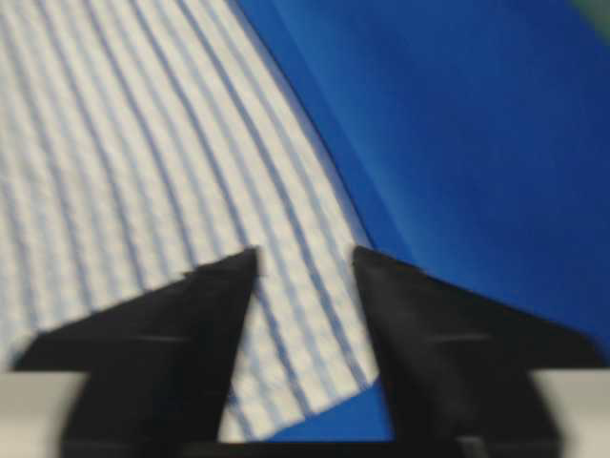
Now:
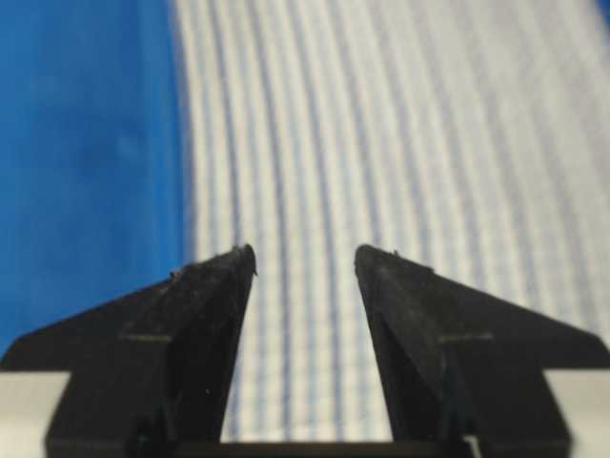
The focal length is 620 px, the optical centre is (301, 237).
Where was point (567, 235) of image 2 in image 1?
[314, 223]
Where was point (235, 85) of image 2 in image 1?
out of view
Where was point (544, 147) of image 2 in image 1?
[278, 138]
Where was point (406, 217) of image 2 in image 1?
[145, 245]
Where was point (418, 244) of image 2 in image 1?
[162, 272]
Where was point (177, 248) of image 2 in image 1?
out of view
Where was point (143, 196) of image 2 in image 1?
out of view
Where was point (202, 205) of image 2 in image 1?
out of view
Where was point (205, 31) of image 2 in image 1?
out of view
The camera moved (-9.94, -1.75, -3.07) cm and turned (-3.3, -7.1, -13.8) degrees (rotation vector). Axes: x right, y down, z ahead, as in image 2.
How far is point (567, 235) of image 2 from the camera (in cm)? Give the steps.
Same point in image 1: (314, 223)
Lens distortion: small
Corrected for the turn = (314, 223) rotated by (3.3, 7.1, 13.8) degrees = (398, 200)
Shift in x = 398 - 567 = -169 px
Pixels from centre = 398 - 301 = 97 px
Depth = (focal length × move right - pixels from centre × move ahead) / shift = (620 × (-9.94) - 97 × (-3.07)) / (-169) = (-6162.8 - (-297.79)) / (-169) = -5865.01 / (-169) = 34.7 cm
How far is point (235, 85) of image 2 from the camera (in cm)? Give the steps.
Same point in image 1: out of view, so can't triangulate
Depth ≈ 41.0 cm
